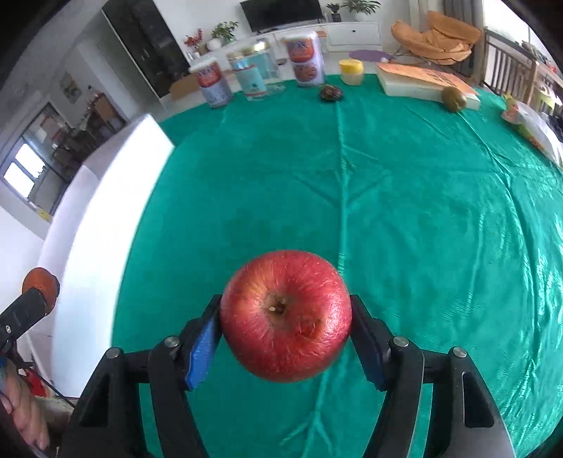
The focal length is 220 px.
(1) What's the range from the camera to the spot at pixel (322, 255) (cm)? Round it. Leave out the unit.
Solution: 19
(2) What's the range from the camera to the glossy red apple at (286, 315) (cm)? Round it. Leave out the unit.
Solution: 8
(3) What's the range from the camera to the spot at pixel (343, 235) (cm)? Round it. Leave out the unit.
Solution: 20
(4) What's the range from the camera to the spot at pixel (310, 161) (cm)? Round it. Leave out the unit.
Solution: 25
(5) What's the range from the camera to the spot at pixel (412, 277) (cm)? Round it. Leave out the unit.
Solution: 16
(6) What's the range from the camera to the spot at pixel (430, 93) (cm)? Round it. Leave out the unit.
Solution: 25
